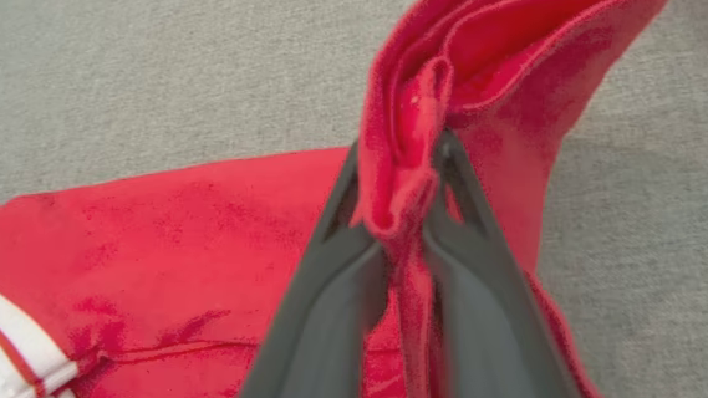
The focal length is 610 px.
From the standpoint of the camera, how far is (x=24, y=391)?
0.229 metres

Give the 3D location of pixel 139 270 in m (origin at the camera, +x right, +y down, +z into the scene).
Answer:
(-0.080, 0.026, 0.241)

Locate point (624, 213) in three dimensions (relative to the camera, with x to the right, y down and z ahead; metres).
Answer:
(0.083, 0.004, 0.188)

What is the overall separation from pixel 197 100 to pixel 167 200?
61 millimetres

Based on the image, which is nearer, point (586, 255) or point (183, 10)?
point (586, 255)

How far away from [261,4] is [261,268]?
0.478 ft

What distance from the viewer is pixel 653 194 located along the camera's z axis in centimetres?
18.6

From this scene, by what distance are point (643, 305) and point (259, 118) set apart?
0.540 feet

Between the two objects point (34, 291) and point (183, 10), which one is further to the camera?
point (183, 10)

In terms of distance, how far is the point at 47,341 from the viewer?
23.6cm

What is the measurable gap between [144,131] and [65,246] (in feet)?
0.208

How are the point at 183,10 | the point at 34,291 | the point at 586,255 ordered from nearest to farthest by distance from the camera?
the point at 586,255
the point at 34,291
the point at 183,10

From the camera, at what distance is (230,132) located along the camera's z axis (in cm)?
26.8

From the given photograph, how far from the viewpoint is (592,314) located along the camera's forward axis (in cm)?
18.2

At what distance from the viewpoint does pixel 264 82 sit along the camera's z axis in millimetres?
273

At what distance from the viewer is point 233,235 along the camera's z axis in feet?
0.758

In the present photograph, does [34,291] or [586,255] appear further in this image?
[34,291]

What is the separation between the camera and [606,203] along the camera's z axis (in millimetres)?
191

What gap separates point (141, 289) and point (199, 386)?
0.141 ft

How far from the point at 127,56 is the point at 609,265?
262 mm

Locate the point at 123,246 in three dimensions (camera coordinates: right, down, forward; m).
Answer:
(-0.090, 0.018, 0.250)

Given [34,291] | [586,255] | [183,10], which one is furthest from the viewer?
[183,10]

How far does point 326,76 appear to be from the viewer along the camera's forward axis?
25.9 cm
